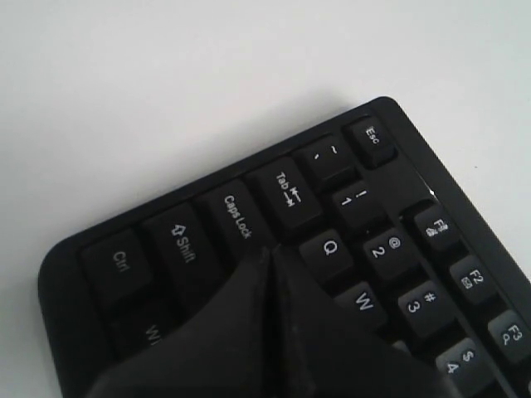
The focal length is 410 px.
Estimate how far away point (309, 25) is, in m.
0.192
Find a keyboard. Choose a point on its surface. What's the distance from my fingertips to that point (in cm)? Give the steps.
Where the fingertips would meet: at (270, 297), depth: about 12.0 cm
Keyboard: at (354, 192), depth: about 13.8 cm
Ahead = object depth - fingertip depth = 13.8 - 12.0 = 1.8 cm
Right of the fingertips: about 2.9 cm
Down from the fingertips: about -3.0 cm
Straight-line distance = sqrt(ahead^2 + right^2 + down^2) = sqrt(1.8^2 + 2.9^2 + (-3.0)^2) = 4.5 cm
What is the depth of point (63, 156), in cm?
15.1
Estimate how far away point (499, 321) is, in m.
0.126
